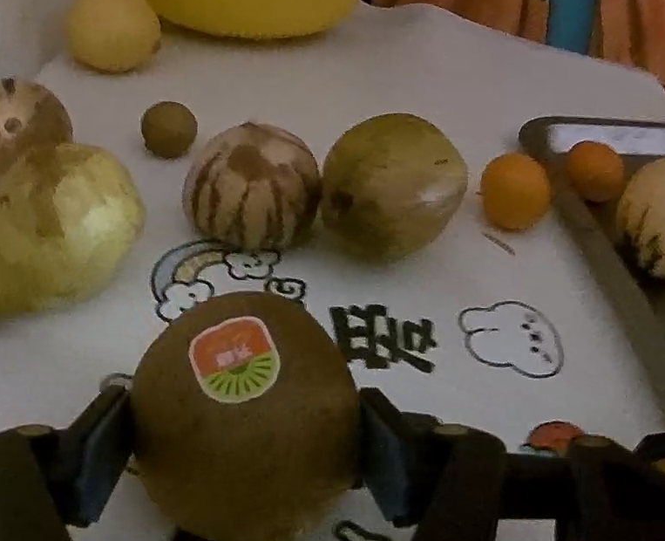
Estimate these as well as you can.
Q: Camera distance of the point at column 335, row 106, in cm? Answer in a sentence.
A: The estimated depth of the point at column 335, row 106 from the camera is 37.1 centimeters.
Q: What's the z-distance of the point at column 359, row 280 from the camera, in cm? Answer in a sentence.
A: The point at column 359, row 280 lies at roughly 24.7 centimeters from the camera.
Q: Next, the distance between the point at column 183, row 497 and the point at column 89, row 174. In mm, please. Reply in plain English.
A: Straight-line distance, the point at column 183, row 497 to the point at column 89, row 174: 108 millimeters.
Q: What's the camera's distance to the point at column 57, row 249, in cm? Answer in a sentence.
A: The point at column 57, row 249 lies at roughly 18.2 centimeters from the camera.
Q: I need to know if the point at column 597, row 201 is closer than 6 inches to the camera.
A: no
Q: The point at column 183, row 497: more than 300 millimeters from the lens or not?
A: no
